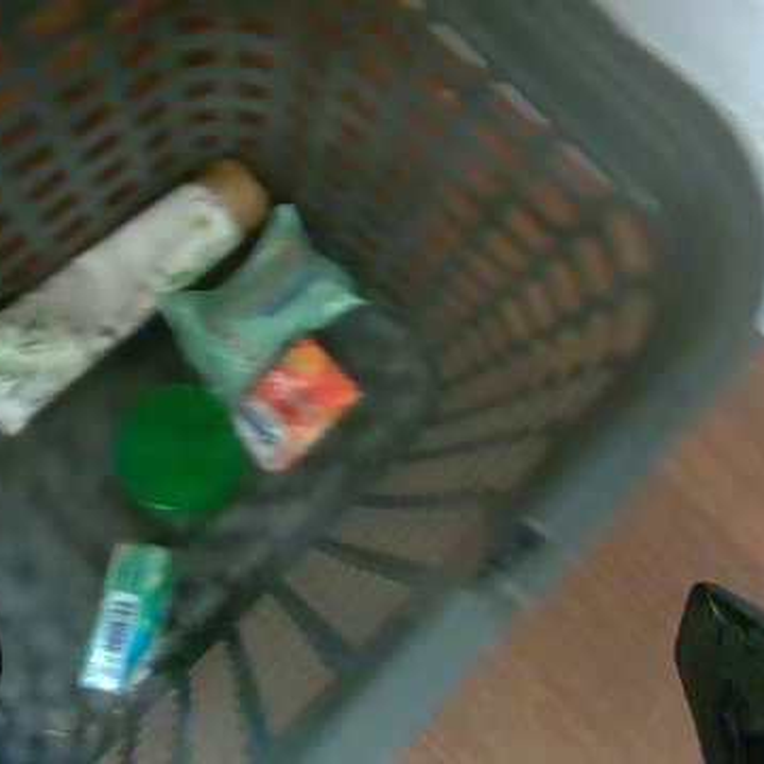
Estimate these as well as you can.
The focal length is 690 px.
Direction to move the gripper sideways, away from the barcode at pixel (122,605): right.
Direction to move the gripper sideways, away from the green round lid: right.
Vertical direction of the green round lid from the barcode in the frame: up
